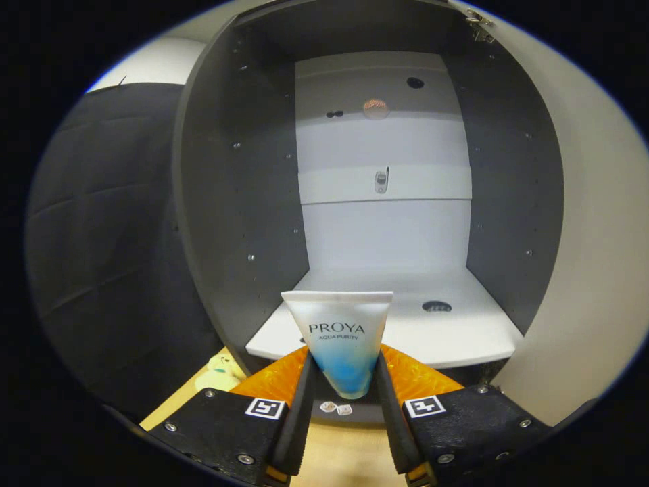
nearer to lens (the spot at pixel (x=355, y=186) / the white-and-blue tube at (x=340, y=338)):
white-and-blue tube at (x=340, y=338)
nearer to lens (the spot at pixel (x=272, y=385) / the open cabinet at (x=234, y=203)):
spot at pixel (x=272, y=385)
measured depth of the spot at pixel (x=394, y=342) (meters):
0.218
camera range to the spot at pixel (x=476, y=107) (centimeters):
23.0
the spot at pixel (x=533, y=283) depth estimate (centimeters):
15.7
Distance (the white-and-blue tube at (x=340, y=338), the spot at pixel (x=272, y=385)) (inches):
1.8
